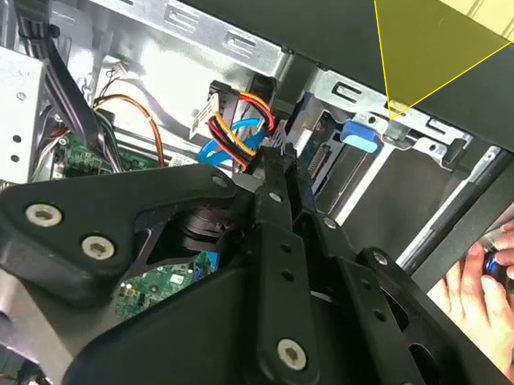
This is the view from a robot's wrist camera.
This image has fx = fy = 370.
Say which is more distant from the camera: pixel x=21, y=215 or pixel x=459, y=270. Pixel x=459, y=270
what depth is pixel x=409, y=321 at 102 mm
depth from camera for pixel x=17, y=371 351 mm
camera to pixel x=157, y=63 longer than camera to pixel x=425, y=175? Yes
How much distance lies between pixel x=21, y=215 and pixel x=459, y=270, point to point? 469 mm
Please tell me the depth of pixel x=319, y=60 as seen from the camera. 138 mm
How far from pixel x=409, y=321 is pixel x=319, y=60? 95 mm
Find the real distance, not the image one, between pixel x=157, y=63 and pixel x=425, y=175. 219 mm
